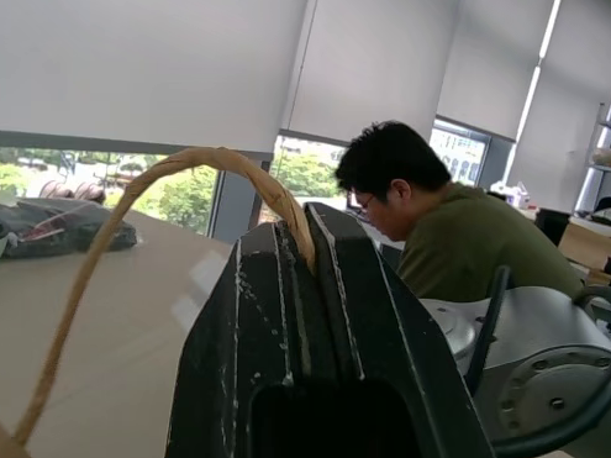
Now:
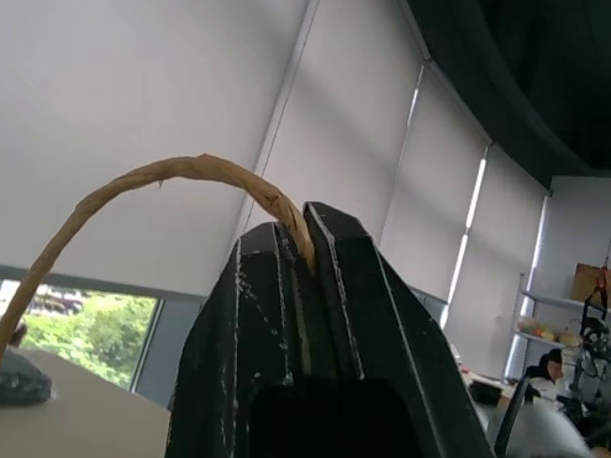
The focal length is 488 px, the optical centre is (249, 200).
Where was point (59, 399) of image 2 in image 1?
[145, 243]
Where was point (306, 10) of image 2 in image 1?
out of view
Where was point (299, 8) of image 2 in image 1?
out of view
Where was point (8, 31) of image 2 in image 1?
out of view
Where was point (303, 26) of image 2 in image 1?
out of view
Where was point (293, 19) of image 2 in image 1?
out of view
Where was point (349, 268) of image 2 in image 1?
on the gripper
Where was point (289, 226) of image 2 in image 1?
on the gripper
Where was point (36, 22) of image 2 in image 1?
out of view
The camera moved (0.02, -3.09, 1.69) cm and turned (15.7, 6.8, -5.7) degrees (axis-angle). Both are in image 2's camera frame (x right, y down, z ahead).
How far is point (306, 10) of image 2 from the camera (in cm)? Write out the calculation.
In image 1: out of view, so can't triangulate
Depth ≈ 144.7 cm
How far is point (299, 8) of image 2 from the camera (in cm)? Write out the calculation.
In image 1: out of view, so can't triangulate
Depth ≈ 141.8 cm
